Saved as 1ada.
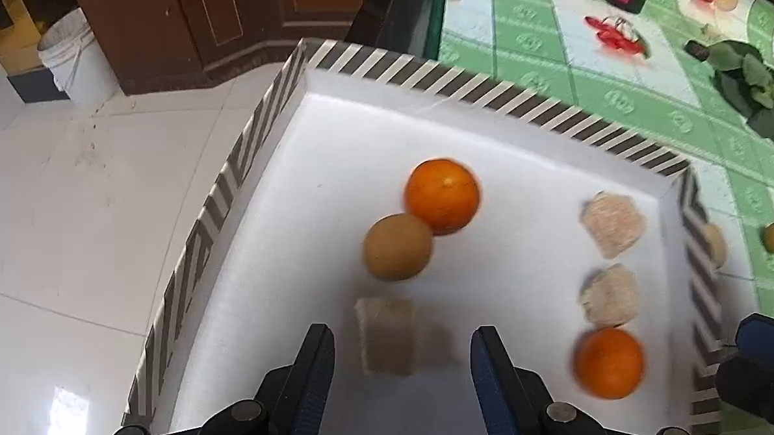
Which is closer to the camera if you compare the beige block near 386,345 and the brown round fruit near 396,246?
The beige block.
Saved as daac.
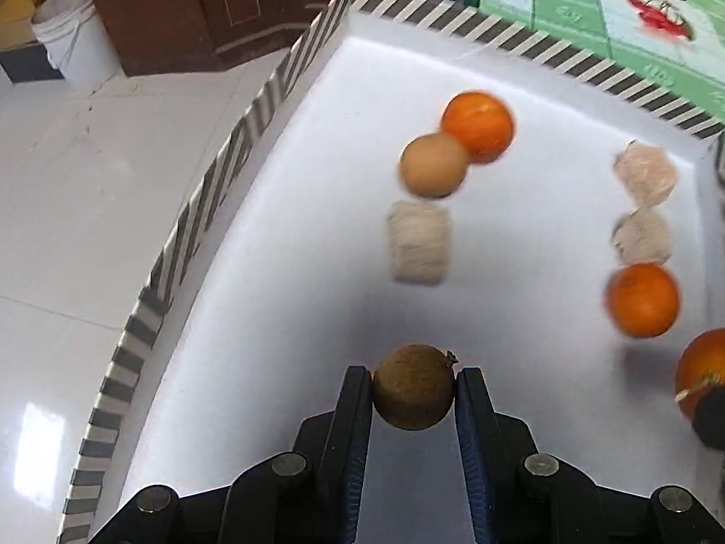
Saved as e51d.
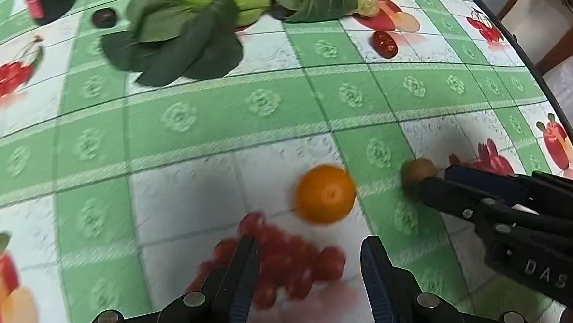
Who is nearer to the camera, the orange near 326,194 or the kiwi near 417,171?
The orange.
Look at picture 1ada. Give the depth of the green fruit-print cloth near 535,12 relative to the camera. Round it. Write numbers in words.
Thirty centimetres.
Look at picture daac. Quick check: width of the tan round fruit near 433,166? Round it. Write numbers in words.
Three centimetres.
